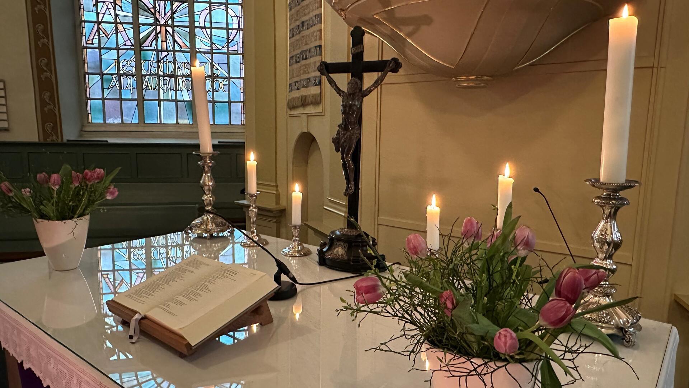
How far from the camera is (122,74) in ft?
20.9

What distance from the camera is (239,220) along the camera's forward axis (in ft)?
18.3

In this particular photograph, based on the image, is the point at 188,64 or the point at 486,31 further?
the point at 188,64

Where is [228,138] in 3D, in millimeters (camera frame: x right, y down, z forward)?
(-1642, -787, 6477)

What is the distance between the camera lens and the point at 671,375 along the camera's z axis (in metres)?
0.98

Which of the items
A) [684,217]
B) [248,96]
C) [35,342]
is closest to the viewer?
[35,342]

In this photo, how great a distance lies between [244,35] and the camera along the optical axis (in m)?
4.09

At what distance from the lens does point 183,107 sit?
6602 millimetres

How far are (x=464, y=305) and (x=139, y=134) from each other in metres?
6.57

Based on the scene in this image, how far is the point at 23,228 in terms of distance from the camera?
489 cm

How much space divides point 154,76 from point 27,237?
273 centimetres

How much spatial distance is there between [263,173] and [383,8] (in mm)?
2706

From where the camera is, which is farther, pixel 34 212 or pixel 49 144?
pixel 49 144

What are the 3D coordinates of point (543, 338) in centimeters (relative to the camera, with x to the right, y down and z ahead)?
(28, 20, 64)

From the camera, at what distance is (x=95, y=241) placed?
5152 millimetres

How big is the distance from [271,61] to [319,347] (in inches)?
129

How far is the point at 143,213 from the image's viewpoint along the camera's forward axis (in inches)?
212

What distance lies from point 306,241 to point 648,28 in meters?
2.78

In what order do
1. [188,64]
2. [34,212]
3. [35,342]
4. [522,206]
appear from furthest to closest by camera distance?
[188,64] > [522,206] > [34,212] > [35,342]

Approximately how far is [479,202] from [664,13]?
1029 mm

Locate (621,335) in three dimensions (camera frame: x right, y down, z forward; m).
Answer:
(0.61, 0.31, 1.01)

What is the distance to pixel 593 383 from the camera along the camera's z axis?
86cm

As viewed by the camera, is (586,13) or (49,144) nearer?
(586,13)
